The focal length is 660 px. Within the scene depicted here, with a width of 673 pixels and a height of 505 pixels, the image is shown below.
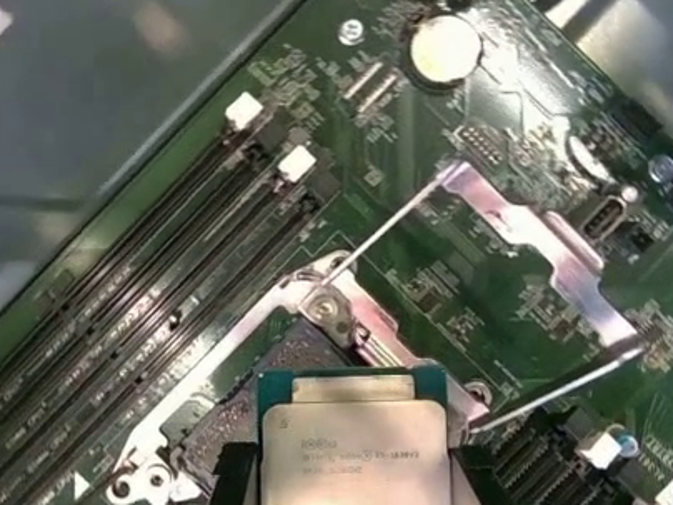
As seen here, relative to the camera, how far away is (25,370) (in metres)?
0.196

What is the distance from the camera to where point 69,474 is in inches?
7.83

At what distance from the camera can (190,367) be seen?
0.647ft

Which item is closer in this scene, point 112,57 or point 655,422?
point 112,57

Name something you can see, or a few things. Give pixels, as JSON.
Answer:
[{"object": "cpu cover", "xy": [542, 250]}]

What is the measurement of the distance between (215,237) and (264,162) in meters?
0.027

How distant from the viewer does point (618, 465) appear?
0.186m

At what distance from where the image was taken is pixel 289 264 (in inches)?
7.73

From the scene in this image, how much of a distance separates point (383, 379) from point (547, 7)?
0.130 meters

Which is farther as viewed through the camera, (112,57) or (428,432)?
(428,432)

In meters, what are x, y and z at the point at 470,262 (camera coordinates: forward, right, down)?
(0.198, 0.040, 0.003)

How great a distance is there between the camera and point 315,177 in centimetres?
17.8

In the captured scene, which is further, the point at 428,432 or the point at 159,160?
the point at 159,160

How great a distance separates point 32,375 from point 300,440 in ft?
0.302

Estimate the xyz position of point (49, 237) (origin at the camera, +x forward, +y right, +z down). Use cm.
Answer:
(18.4, -8.1, -0.4)

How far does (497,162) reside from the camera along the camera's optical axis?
0.646ft

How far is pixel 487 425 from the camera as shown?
0.198 m
